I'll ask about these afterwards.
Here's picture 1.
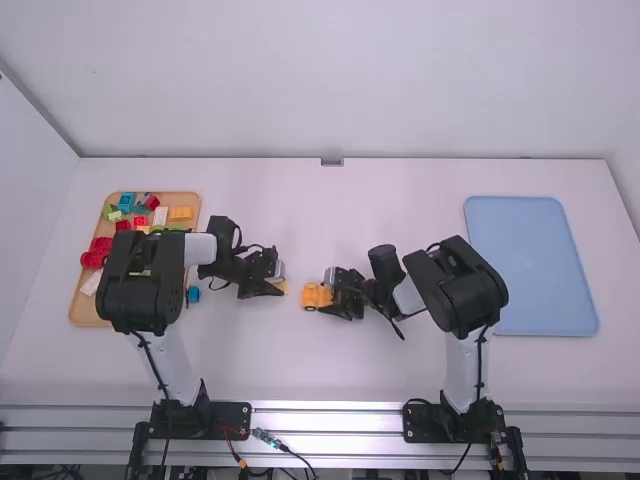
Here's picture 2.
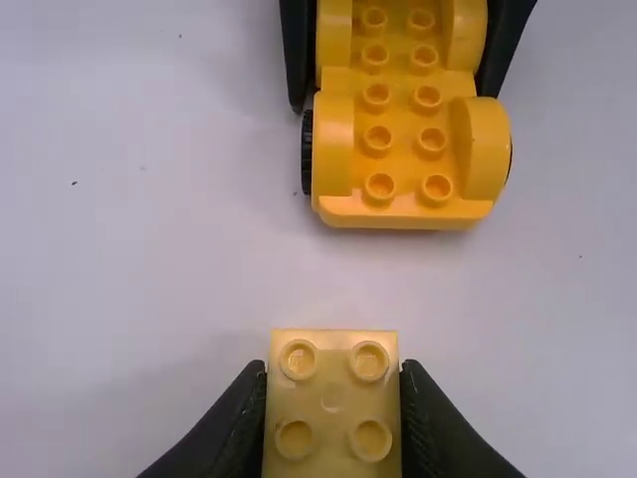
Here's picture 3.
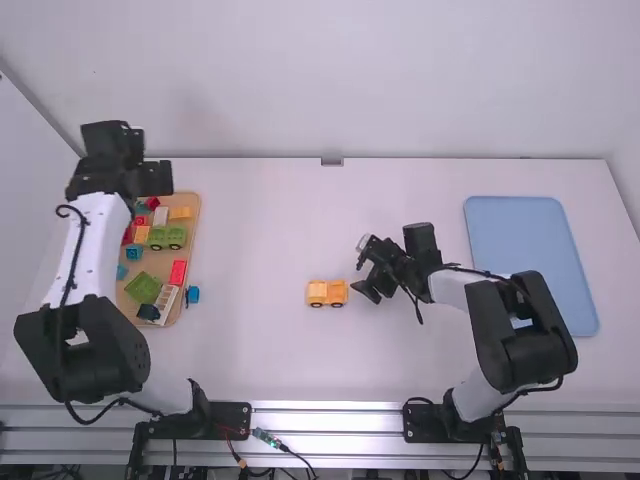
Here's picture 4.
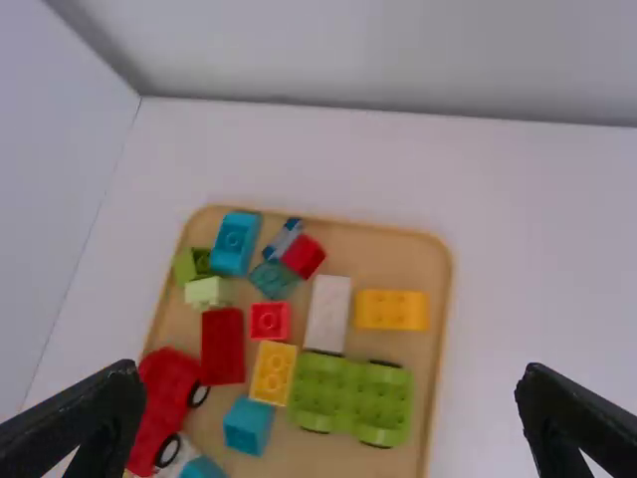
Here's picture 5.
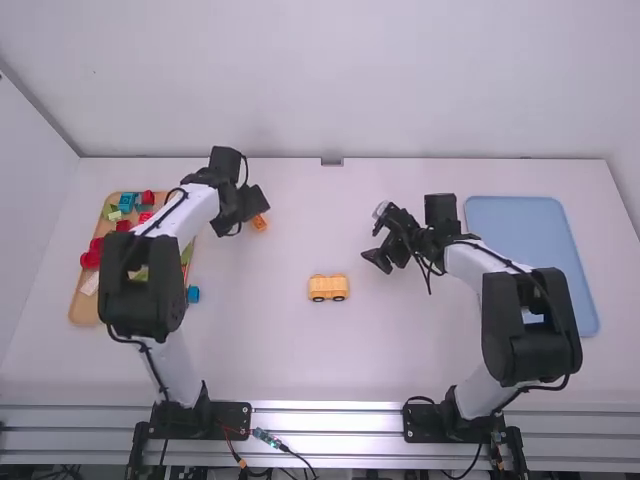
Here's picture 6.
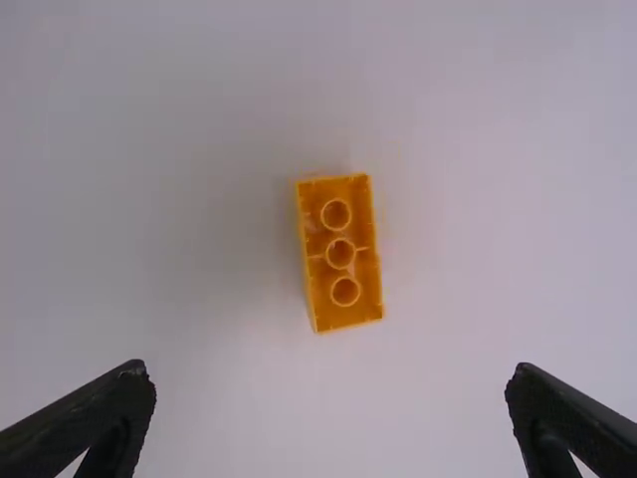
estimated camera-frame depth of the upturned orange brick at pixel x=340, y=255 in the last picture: 16.4 cm
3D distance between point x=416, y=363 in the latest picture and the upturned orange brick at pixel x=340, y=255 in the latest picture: 8.3 cm
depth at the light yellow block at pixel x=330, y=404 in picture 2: 8.9 cm
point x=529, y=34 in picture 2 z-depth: 16.7 cm
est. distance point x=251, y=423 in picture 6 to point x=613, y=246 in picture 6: 22.6 cm
